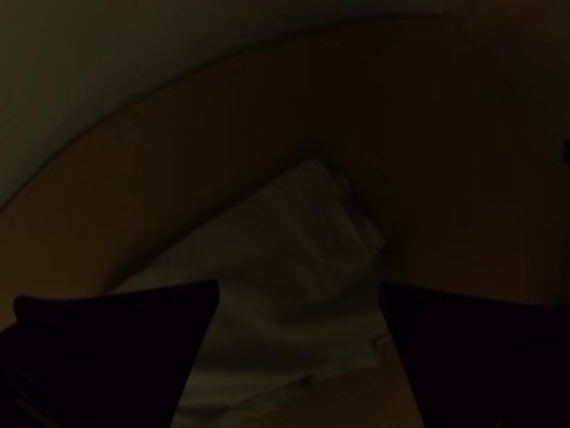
* **further back: the point at [151, 108] or the point at [91, 235]:** The point at [151, 108].
* **the point at [77, 101] camera range:** 26.0 cm.
* **farther from camera (the point at [124, 245] vs the point at [374, 55]):** The point at [374, 55].
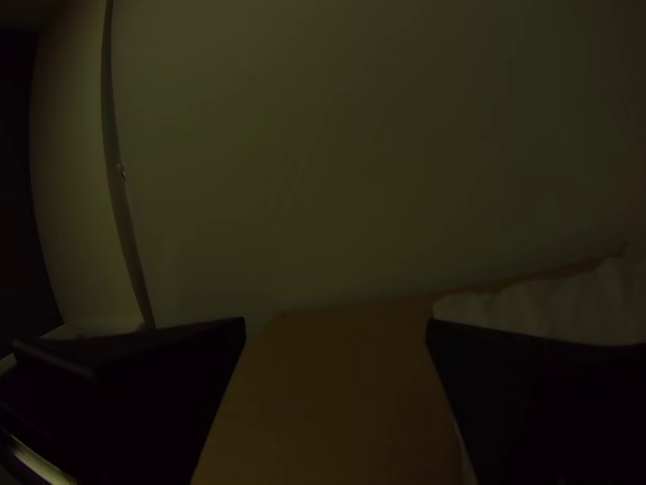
* **further back: the point at [391, 363] or the point at [451, 127]:** The point at [451, 127].
* **the point at [96, 330] camera range:** 78.2 cm.
* **farther from camera (the point at [310, 259] vs the point at [440, 141]):** The point at [310, 259].
